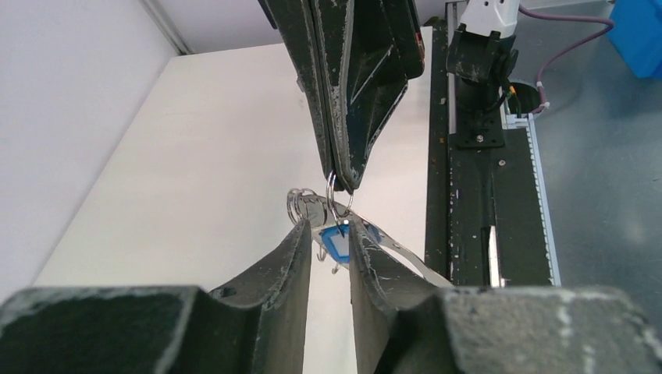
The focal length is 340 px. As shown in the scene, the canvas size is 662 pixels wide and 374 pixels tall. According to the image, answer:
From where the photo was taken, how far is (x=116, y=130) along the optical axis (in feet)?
2.584

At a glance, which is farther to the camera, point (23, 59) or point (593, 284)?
point (23, 59)

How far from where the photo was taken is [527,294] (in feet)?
0.110

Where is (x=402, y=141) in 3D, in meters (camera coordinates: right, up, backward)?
(0.122, 0.082, -0.588)

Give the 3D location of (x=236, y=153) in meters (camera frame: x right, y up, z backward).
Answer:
(-0.192, 0.069, -0.670)

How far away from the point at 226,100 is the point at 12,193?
0.429m

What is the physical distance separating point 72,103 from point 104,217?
25.1 cm

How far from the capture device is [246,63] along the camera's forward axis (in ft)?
2.717

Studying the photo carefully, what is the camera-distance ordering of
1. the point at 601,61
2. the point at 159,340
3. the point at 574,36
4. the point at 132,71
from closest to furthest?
the point at 159,340 → the point at 601,61 → the point at 574,36 → the point at 132,71

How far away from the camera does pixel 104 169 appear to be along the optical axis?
747 millimetres

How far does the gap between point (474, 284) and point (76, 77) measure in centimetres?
85.0

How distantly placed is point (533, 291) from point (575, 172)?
55.1 centimetres

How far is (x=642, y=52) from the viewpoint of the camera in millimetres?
511

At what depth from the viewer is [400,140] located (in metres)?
0.590

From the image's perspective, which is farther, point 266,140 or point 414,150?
point 266,140

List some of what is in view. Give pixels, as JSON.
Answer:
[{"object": "blue-headed key", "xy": [336, 241]}]

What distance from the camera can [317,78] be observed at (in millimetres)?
147

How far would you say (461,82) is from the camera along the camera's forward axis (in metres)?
0.547
